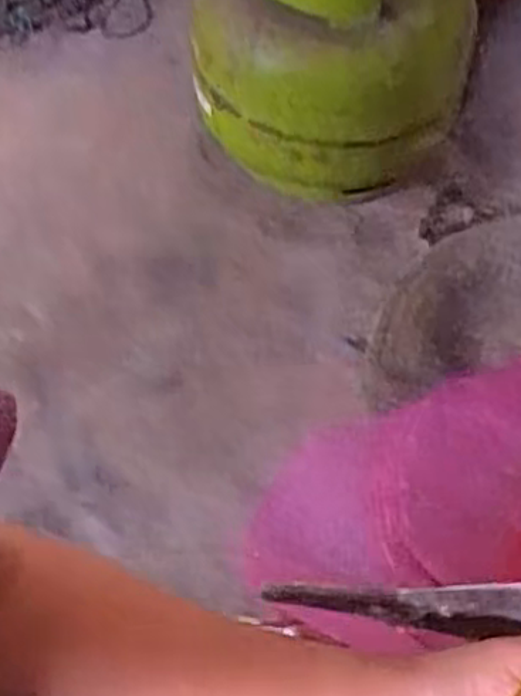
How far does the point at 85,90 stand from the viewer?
1.121 metres

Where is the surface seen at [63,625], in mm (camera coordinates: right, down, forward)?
(-86, 120, 412)

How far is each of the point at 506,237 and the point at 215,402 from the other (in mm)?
376

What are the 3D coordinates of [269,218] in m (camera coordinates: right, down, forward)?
(0.008, -0.127, 1.019)

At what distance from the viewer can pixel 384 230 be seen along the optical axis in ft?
3.327

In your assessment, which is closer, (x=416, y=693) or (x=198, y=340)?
(x=416, y=693)

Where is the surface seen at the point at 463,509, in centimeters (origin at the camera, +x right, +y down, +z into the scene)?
(16.5, 13.1, 78.9)

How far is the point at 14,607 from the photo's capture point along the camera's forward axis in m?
0.408

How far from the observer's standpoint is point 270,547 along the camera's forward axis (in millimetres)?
770

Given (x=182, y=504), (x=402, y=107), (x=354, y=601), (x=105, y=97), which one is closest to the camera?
(x=354, y=601)

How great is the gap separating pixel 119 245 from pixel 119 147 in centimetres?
12.5

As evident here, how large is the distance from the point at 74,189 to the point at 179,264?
160 mm

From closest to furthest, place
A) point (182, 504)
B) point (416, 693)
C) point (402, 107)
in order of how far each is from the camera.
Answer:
1. point (416, 693)
2. point (182, 504)
3. point (402, 107)

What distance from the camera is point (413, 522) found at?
0.780m

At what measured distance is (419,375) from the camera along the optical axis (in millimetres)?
894

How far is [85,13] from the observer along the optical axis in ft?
4.251

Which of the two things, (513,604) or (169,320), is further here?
(169,320)

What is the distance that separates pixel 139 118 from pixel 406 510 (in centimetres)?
53.1

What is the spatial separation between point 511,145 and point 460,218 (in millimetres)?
111

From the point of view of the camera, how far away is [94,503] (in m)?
0.777

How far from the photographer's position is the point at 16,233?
3.382ft

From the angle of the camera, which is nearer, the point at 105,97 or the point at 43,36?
the point at 105,97

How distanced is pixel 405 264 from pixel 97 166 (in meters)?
0.341
